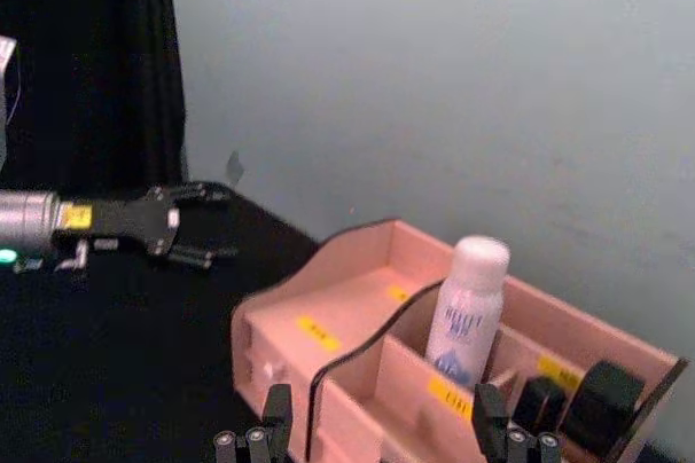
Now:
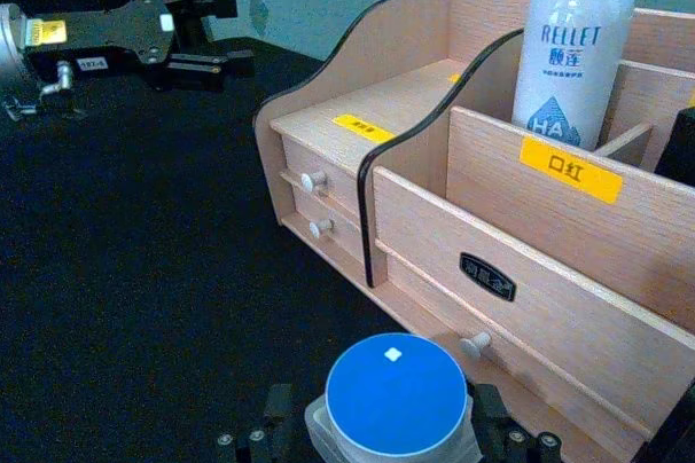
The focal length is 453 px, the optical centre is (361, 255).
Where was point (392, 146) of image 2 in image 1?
[339, 363]
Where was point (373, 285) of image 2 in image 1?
[309, 462]
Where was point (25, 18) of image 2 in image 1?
[59, 202]
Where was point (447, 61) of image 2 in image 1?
[388, 269]
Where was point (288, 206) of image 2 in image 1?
[246, 377]
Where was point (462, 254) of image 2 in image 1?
[381, 460]
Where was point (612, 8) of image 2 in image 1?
[488, 309]
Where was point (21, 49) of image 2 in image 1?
[51, 231]
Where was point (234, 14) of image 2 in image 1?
[226, 210]
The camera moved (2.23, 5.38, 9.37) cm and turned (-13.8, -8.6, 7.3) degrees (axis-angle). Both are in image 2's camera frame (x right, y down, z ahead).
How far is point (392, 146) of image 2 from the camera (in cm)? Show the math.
Same point in image 1: (339, 363)
Lens distortion: small
Without the rotation = (339, 363) rotated by (13.8, 8.6, -7.3) degrees = (414, 250)
Shift in y = 250 - 146 = 104 px
Pixels from centre = 250 - 255 = -5 px
Depth = (focal length * move down - pixels from centre * move ahead) / shift = (453 * 5.38 - (-5) * 9.37) / 104 = (2437.14 - (-46.85)) / 104 = 2483.99 / 104 = 23.9 cm
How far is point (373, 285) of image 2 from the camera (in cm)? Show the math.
Same point in image 1: (309, 462)
Lens distortion: small
Without the rotation = (309, 462) rotated by (13.8, 8.6, -7.3) degrees = (397, 341)
Shift in y = 341 - 285 = 56 px
Pixels from centre = 341 - 255 = 86 px
Depth = (focal length * move down - pixels from centre * move ahead) / shift = (453 * 5.38 - 86 * 9.37) / 56 = (2437.14 - 805.82) / 56 = 1631.32 / 56 = 29.1 cm
